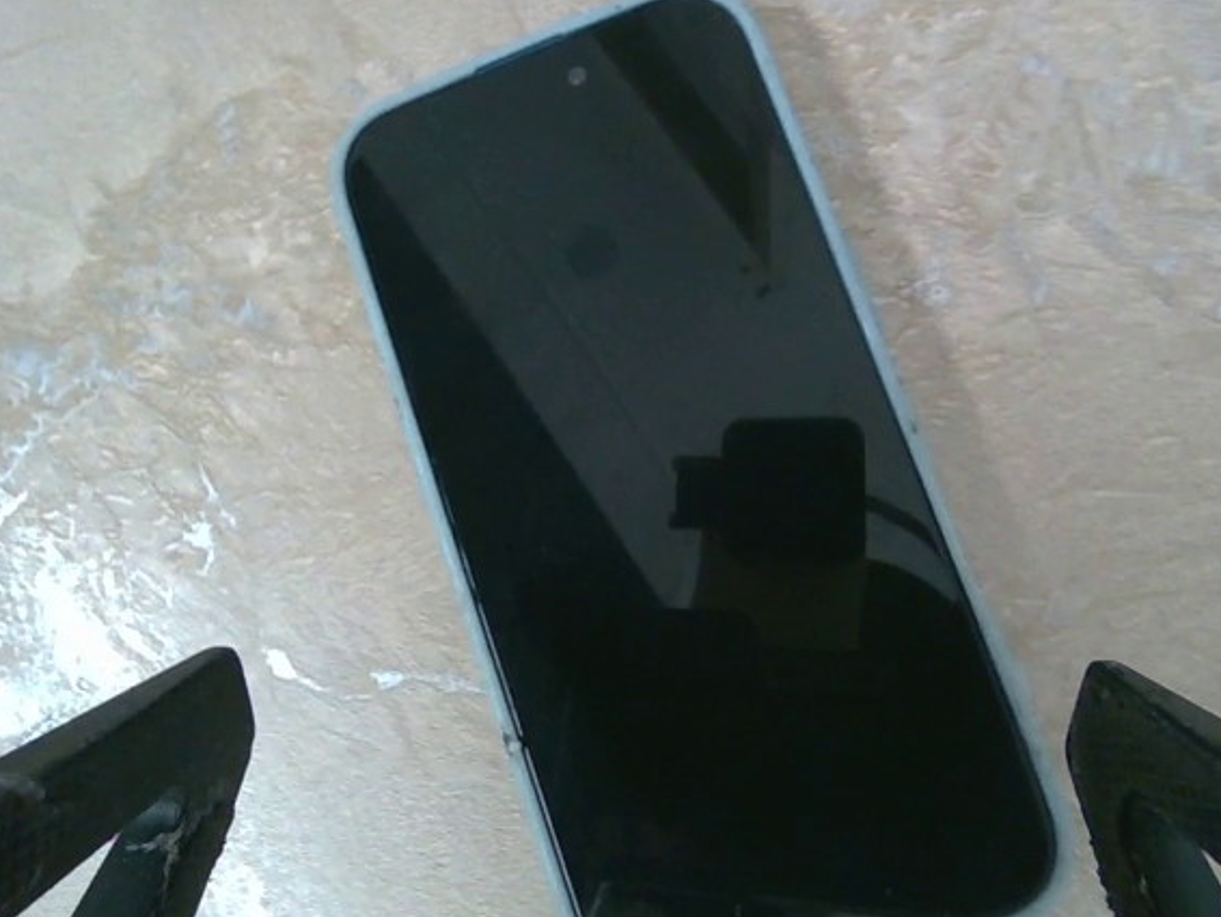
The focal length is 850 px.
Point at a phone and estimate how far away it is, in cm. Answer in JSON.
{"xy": [766, 736], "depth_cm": 12.4}
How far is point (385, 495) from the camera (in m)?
0.144
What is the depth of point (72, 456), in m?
0.151
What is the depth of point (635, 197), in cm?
13.4
